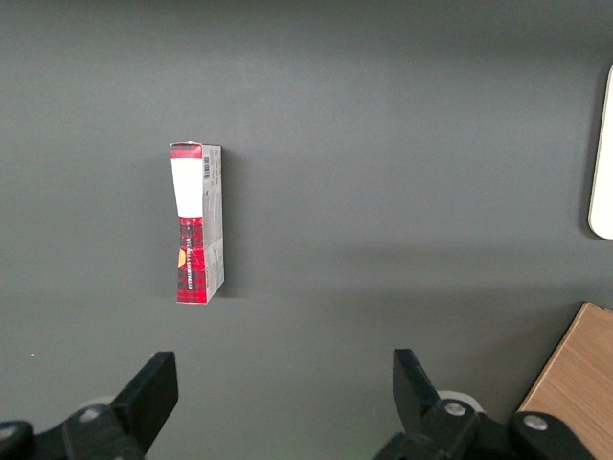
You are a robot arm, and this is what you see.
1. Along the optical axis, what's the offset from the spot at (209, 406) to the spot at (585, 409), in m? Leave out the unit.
-0.097
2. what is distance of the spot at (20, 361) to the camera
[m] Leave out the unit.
0.593
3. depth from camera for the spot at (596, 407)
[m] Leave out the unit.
0.509
